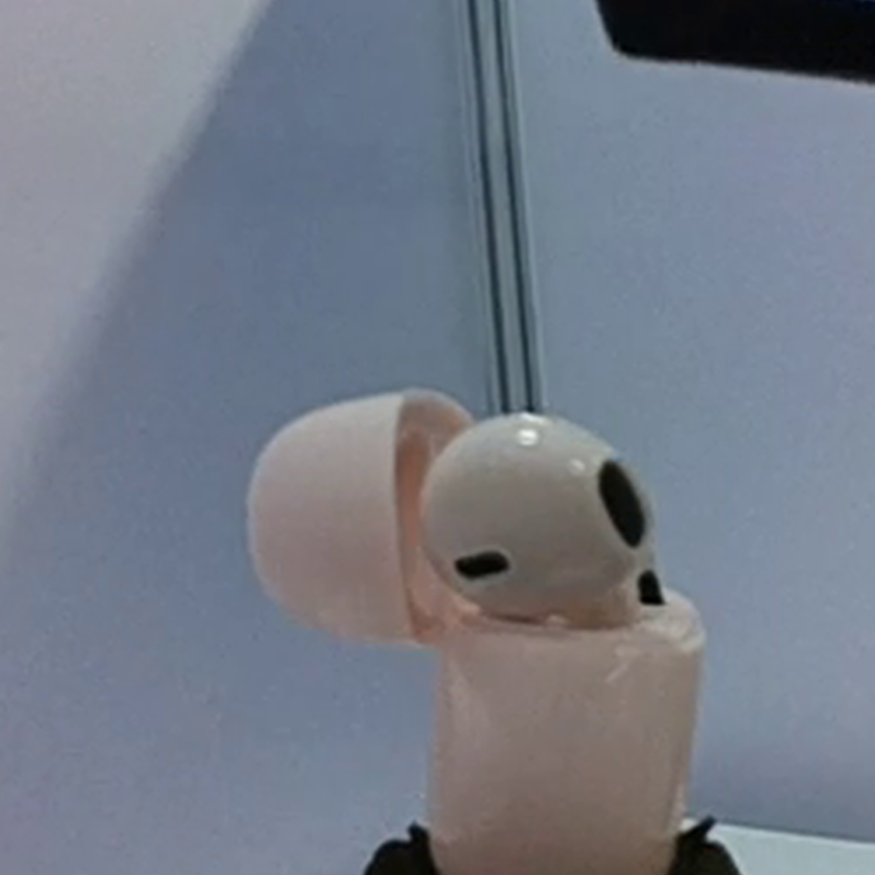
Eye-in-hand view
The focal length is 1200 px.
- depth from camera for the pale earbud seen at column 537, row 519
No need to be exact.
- Around 8 cm.
